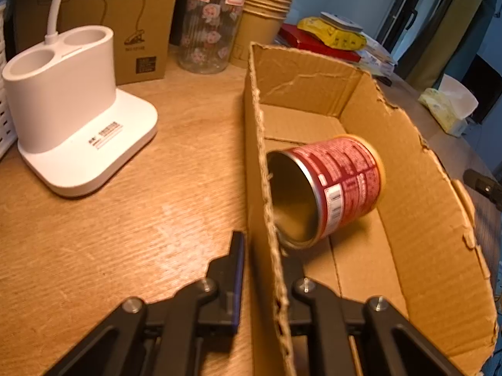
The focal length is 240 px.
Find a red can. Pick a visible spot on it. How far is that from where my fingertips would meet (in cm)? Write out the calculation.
Where the fingertips would meet: pixel (251, 241), depth ≈ 13.1 cm
Red can: pixel (325, 184), depth ≈ 10.4 cm
Forward = object depth - fingertip depth = 10.4 - 13.1 = -2.7 cm
Right of the fingertips ≈ 3.4 cm
Down from the fingertips ≈ -3.3 cm
Distance = √(forward² + right² + down²) = √((-2.7)² + 3.4² + (-3.3)²) = 5.5 cm
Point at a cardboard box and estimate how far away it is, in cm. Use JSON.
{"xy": [413, 252], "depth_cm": 13.5}
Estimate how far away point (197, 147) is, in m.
0.177
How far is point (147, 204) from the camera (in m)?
0.135
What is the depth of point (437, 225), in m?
0.119
